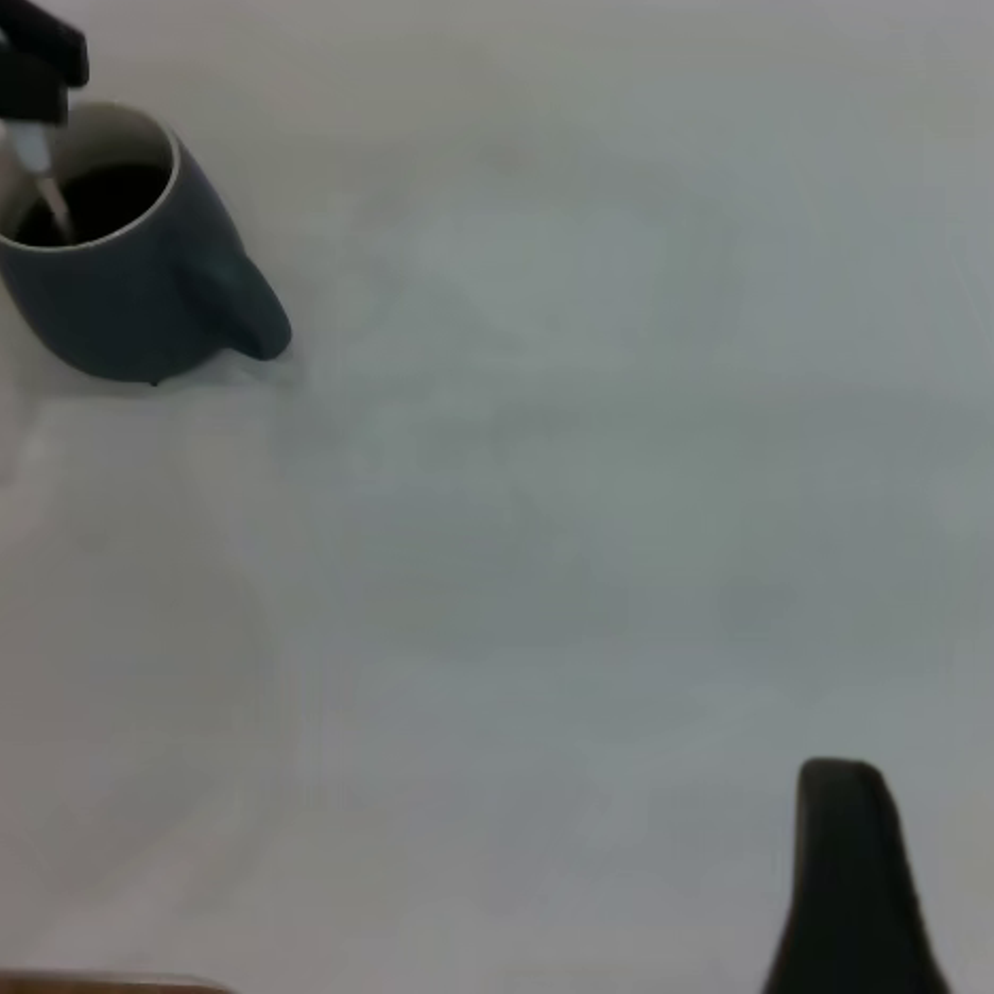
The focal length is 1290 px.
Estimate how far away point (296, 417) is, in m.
0.56
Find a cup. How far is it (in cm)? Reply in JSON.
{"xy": [139, 302], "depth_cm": 52.1}
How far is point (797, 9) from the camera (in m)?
0.69
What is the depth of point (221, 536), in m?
0.53
